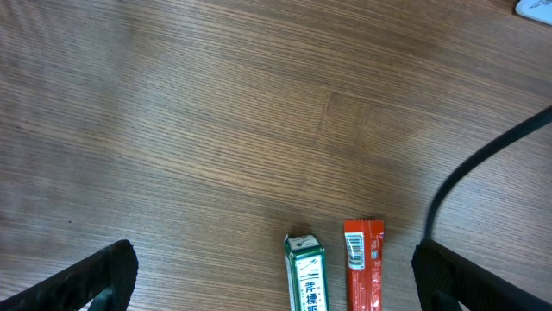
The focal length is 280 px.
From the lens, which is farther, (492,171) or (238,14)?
(492,171)

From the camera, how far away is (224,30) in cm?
22.3

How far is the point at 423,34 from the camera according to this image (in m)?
0.240

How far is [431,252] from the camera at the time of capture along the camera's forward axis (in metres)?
0.085

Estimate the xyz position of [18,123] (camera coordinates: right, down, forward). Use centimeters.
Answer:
(-20.0, -2.6, 21.5)

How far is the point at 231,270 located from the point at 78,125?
0.173 m

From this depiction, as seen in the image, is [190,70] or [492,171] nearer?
[190,70]

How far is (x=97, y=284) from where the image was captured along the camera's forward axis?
2.96 inches

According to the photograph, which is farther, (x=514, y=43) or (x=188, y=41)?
(x=514, y=43)

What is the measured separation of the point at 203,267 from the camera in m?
0.243

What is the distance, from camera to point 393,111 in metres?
0.245

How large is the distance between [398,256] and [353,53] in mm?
188

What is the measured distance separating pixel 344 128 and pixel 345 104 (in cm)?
2.1

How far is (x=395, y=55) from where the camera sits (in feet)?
0.786

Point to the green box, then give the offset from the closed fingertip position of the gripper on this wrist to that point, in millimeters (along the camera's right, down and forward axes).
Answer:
(304,272), offset (23, 59, 128)

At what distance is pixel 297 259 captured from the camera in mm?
221

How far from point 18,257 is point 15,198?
0.050 metres

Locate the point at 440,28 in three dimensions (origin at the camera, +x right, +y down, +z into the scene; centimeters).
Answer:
(14.2, -11.1, 24.1)
